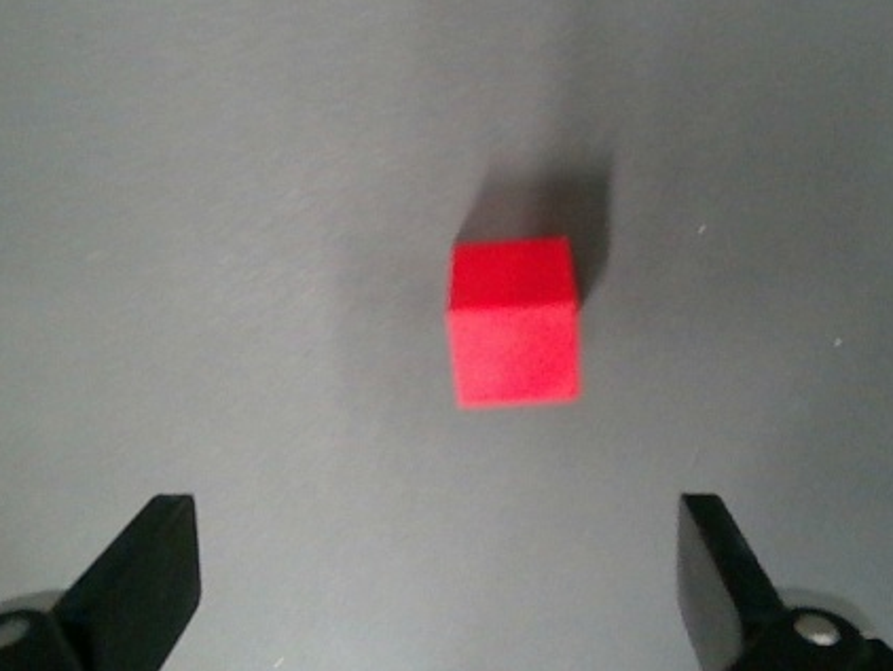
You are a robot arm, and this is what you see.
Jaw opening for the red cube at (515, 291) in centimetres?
3.6
